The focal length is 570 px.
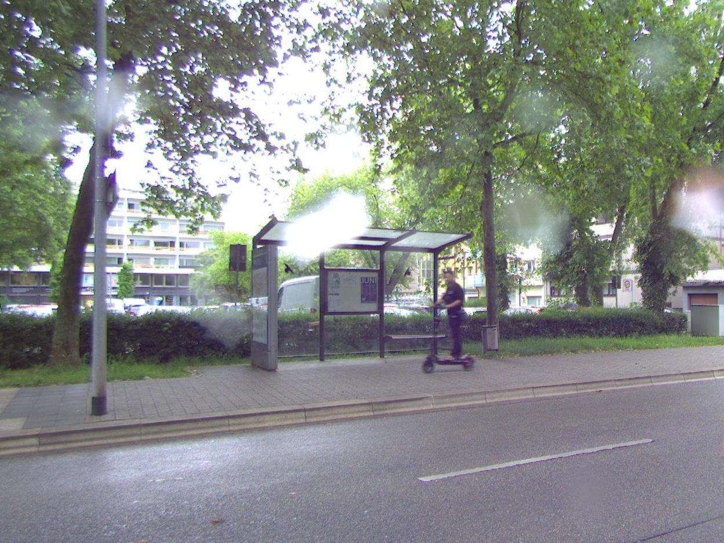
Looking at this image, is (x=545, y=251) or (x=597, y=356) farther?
(x=545, y=251)

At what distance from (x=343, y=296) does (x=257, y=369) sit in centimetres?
321

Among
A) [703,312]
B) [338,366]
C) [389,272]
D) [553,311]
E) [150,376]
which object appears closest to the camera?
[150,376]

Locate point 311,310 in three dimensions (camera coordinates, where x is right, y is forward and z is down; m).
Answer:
(-1.32, 15.67, 1.03)

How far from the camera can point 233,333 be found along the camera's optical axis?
14.1m

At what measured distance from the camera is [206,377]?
32.3 ft

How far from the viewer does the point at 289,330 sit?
15035 millimetres

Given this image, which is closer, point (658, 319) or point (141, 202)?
point (141, 202)

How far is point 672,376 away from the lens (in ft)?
35.7

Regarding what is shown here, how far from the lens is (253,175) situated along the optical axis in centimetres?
1444

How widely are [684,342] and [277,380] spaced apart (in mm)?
12369

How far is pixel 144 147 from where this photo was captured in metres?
16.0

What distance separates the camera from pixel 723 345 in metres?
14.9

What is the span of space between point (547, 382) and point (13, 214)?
54.4m

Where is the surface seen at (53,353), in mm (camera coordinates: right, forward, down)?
(-5717, 11421, 1481)

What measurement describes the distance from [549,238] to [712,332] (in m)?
9.77

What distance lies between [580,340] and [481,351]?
16.7 feet

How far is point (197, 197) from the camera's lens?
55.0 feet

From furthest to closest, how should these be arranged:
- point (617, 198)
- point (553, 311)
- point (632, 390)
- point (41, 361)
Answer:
point (617, 198) → point (553, 311) → point (41, 361) → point (632, 390)

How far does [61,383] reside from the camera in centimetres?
949

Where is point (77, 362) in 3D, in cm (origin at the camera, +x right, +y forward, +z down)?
(-509, 1099, 159)

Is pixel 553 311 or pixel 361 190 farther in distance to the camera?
pixel 361 190

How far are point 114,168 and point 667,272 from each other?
19.6 meters
